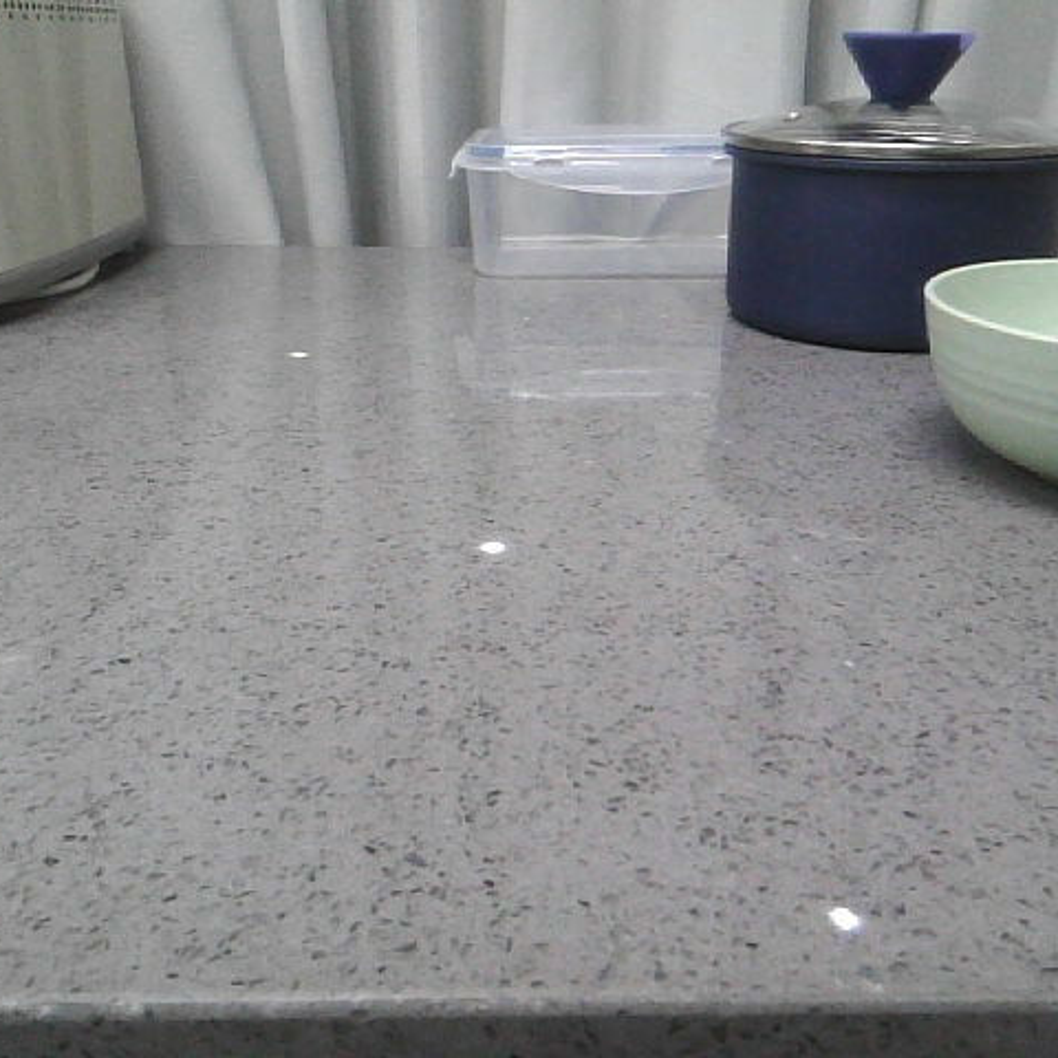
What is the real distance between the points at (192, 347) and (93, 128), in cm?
19.0
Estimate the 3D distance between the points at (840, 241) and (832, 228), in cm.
0.7
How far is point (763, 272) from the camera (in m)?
0.517
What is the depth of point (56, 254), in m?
0.568
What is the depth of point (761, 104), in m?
0.722
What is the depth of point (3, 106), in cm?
51.9
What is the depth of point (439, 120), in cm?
74.9
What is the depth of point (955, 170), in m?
0.460
